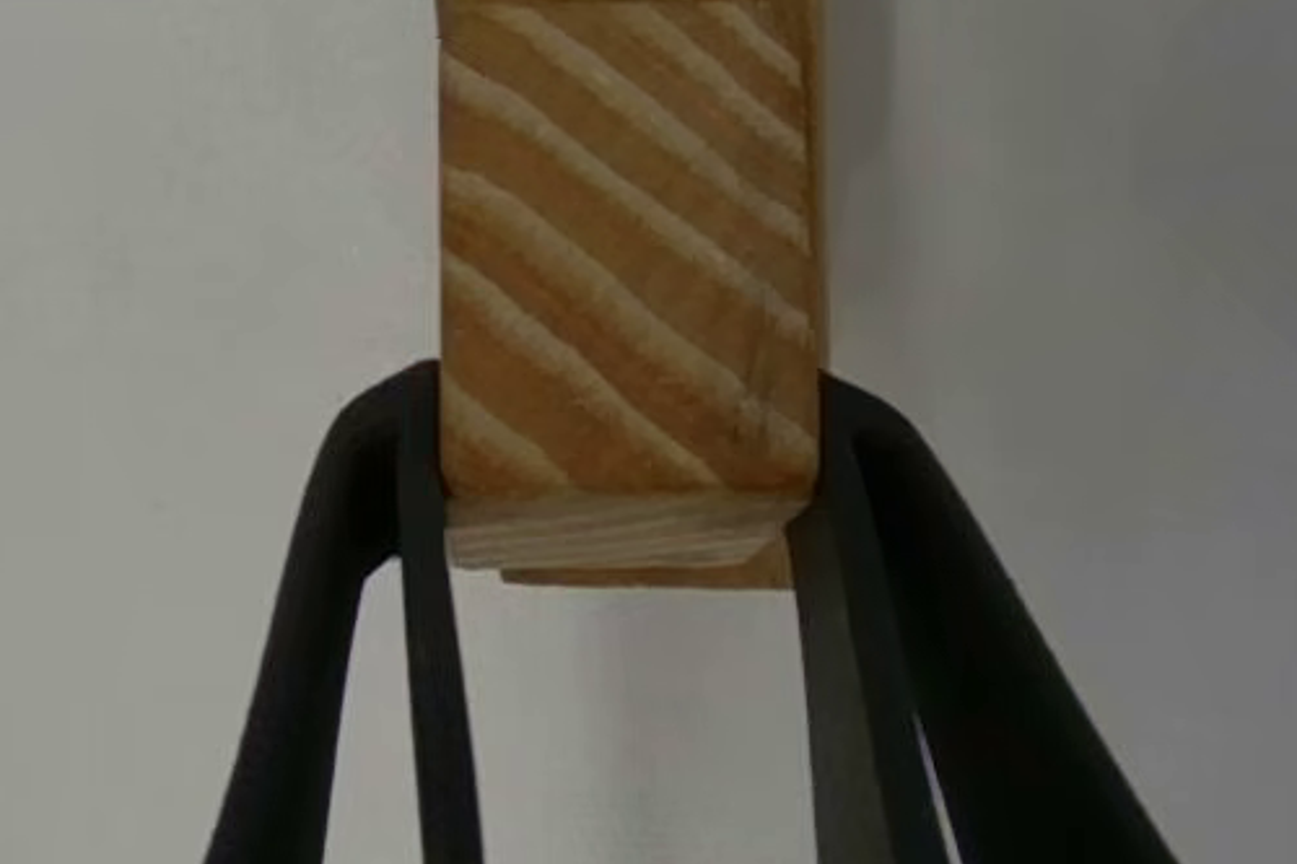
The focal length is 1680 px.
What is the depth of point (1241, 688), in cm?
18.7
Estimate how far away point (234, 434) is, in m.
0.198
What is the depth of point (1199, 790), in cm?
19.4
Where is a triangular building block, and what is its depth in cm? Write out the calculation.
Location: (631, 245)
Edge pixels: (441, 210), (820, 208)
Span in pixels = √((820 − 441)² + (210 − 208)²) = 379 px
Real span ≈ 2.5 cm
Distance = focal length × real span ÷ span in pixels = 1680 × 2.5 ÷ 379 = 11.1 cm
